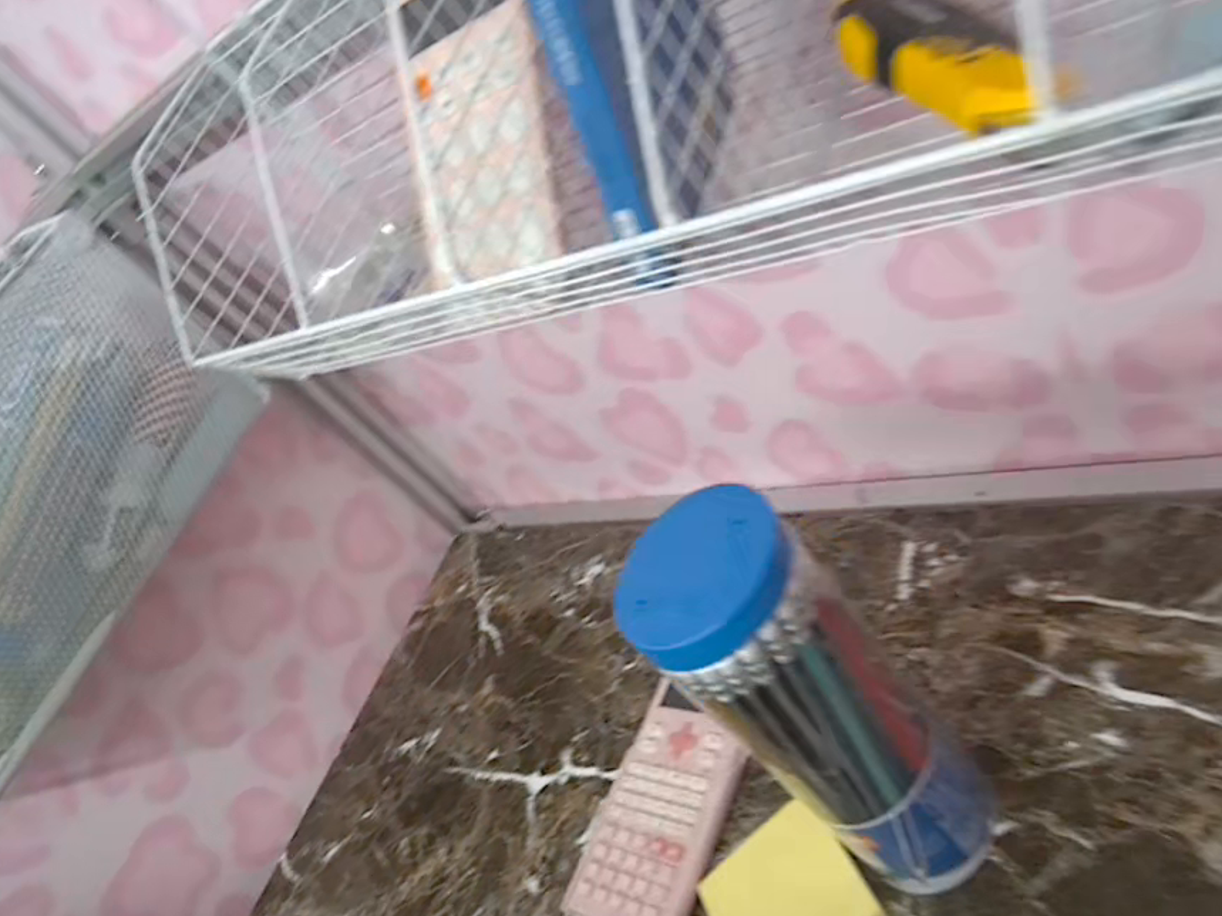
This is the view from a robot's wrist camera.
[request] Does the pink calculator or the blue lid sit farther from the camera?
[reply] pink calculator
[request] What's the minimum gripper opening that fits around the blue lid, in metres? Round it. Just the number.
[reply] 0.06
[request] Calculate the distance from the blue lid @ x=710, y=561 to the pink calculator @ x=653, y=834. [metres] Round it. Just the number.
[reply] 0.25
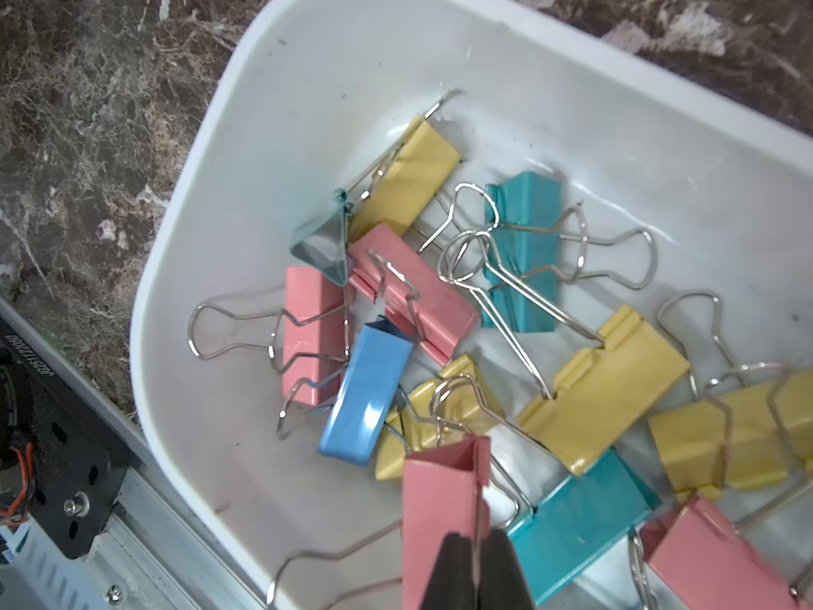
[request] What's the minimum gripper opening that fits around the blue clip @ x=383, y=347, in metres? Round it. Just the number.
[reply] 0.02
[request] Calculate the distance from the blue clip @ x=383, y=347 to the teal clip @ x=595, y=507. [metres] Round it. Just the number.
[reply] 0.09
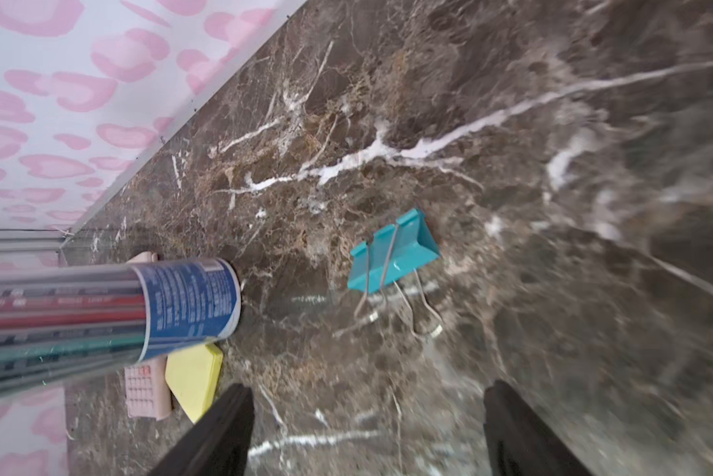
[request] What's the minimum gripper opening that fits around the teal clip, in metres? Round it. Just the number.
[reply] 0.03
